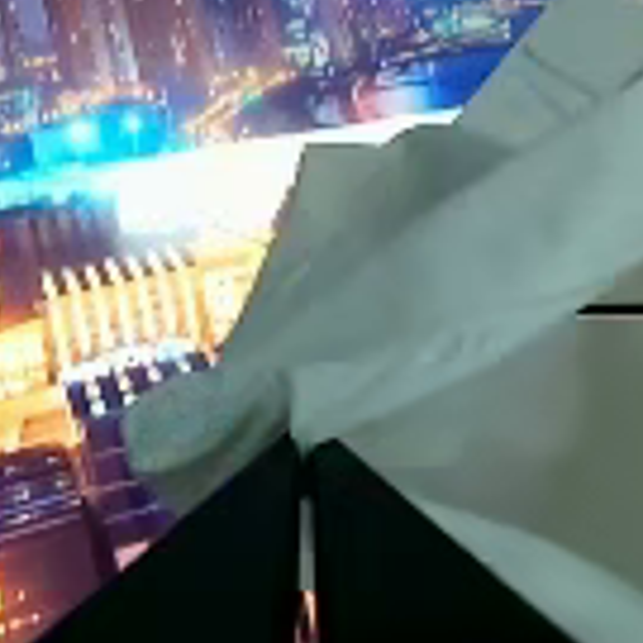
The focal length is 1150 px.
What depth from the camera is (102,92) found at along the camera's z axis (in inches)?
21.33

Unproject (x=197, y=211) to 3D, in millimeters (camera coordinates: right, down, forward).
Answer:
(-58, -51, 532)

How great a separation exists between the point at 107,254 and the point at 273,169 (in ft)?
0.295

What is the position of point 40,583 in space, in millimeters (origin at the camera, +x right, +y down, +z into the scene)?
(-117, 109, 474)

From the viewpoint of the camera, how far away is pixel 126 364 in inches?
19.91

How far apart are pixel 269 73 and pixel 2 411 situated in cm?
20.8

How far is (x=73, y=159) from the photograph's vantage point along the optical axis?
52.8 cm

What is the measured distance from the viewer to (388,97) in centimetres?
56.7

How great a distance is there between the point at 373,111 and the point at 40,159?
163 mm

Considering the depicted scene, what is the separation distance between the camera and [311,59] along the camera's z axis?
0.564 m

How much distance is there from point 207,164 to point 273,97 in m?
0.049

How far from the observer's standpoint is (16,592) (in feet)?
1.546

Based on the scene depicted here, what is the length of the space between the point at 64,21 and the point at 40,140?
0.062 metres

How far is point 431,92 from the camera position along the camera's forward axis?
1.875ft

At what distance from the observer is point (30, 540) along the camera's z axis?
0.478 m

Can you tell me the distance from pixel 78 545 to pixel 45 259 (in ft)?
0.422

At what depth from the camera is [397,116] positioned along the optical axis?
22.23 inches

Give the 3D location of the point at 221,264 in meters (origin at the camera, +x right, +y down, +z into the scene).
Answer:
(-0.046, -0.026, 0.527)
